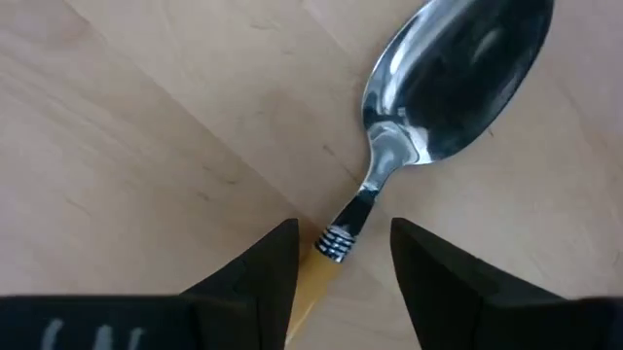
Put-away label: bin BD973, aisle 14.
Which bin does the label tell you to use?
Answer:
Bin BD973
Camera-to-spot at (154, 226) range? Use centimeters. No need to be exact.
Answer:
10
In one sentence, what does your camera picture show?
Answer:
It shows a metal spoon with a yellowish-tan handle lying on a light wooden surface, with my dark gripper fingers on either side of the handle.
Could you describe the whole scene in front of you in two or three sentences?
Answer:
A spoon with a shiny metal bowl and a yellowish-tan handle lies diagonally on a light wooden surface. The dark fingers of my gripper are at the bottom of the view, on either side of the handle.
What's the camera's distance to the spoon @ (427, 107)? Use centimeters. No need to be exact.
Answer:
10
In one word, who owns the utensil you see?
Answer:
Unknown
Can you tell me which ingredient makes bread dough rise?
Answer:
Yeast
